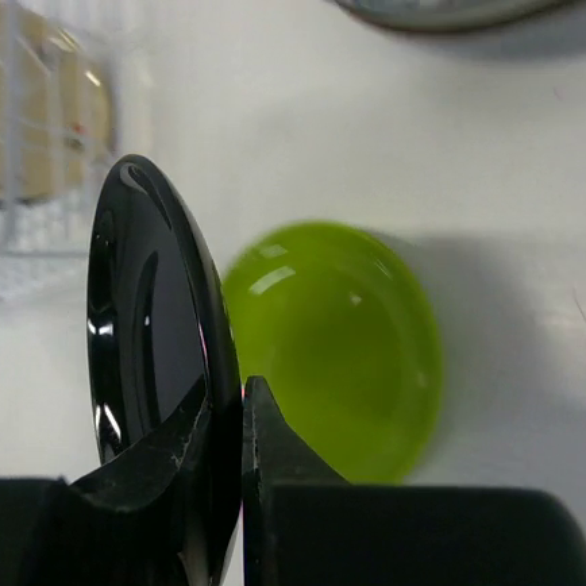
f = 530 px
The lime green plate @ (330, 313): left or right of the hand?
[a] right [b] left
[a]
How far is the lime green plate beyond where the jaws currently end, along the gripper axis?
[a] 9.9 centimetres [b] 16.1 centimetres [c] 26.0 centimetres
[a]
